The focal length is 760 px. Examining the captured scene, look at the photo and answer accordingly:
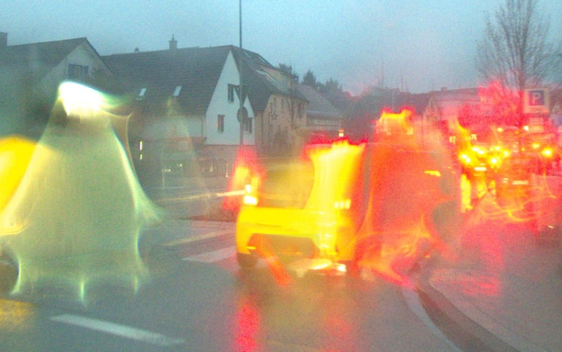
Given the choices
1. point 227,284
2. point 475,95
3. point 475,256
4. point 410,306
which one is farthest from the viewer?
point 475,95

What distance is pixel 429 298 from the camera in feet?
27.3

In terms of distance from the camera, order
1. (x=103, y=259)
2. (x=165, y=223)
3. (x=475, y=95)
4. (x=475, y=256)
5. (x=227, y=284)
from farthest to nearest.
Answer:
(x=475, y=95) > (x=165, y=223) > (x=475, y=256) > (x=103, y=259) > (x=227, y=284)

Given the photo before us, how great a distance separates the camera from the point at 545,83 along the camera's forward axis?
1001 inches

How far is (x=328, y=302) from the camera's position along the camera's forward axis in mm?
9494

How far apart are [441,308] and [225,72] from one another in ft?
176

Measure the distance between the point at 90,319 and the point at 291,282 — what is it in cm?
317

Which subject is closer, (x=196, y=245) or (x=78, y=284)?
(x=78, y=284)

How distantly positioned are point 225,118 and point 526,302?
53010mm

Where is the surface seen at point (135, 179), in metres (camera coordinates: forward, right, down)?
(30.38, -5.90, 0.13)

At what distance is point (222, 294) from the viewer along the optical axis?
861 cm

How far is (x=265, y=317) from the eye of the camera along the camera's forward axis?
379 inches

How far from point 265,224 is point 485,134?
17.9 metres

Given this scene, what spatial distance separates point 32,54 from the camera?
45.0m

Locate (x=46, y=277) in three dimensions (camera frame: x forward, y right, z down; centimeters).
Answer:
(954, -299, 123)

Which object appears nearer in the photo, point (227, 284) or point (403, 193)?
point (227, 284)

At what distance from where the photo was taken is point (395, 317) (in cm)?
766

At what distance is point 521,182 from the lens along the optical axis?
87.6 ft

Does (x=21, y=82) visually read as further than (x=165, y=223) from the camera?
Yes

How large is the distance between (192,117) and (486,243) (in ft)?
151

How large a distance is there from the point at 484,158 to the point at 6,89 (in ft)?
88.0

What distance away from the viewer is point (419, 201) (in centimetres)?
2130

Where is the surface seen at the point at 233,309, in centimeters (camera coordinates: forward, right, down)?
(972, -60, 162)
